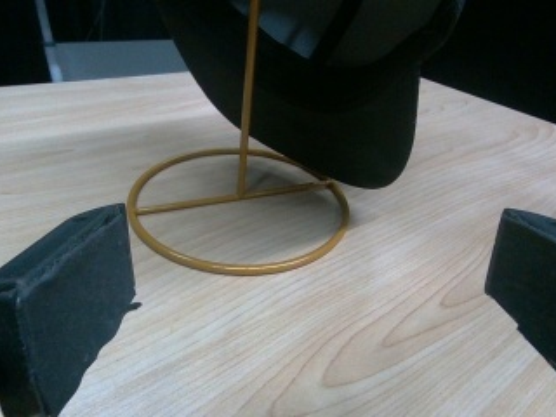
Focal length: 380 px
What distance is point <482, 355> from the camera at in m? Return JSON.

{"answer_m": 0.188}

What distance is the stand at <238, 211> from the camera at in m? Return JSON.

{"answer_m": 0.271}

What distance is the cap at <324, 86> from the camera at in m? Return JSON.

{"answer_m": 0.210}

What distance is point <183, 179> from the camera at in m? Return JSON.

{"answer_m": 0.300}

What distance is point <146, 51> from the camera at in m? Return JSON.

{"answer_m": 1.679}

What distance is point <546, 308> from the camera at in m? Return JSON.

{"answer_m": 0.074}

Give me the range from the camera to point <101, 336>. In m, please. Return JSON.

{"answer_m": 0.079}

